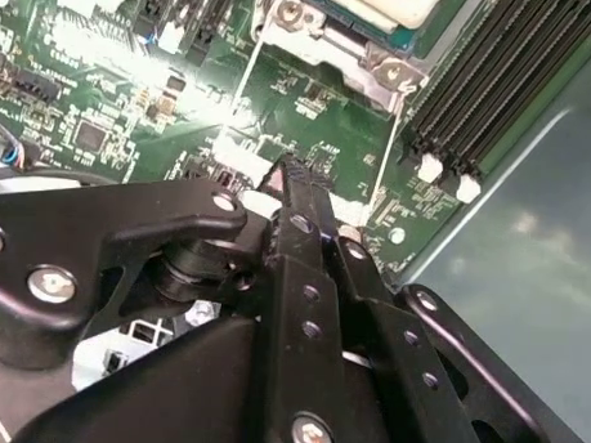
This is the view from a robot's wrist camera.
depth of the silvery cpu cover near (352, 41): 19 centimeters
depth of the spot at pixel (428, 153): 22 centimeters
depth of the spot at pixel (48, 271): 7 centimeters
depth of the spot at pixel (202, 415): 6 centimeters
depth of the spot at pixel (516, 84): 21 centimeters
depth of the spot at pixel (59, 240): 7 centimeters
